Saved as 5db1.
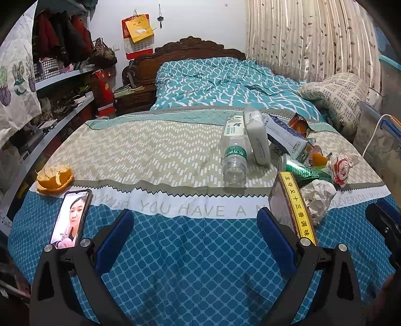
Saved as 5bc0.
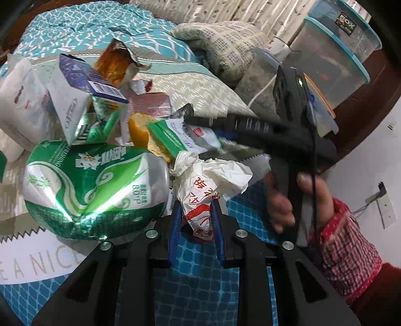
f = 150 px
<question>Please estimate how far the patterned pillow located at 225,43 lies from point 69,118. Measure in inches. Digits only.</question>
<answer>25.4</answer>
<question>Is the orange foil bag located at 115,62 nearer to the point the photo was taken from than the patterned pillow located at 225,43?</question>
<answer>yes</answer>
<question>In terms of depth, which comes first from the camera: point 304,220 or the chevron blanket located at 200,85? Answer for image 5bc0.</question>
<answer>point 304,220</answer>
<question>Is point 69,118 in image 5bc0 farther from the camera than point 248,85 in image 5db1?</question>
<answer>no</answer>
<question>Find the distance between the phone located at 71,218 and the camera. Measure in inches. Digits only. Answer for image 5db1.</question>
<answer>7.6</answer>
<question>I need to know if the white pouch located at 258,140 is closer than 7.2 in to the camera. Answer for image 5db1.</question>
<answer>no</answer>
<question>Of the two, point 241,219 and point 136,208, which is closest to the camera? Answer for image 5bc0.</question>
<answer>point 136,208</answer>
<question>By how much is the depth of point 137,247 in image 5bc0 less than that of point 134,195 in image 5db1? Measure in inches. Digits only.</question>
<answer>6.9</answer>
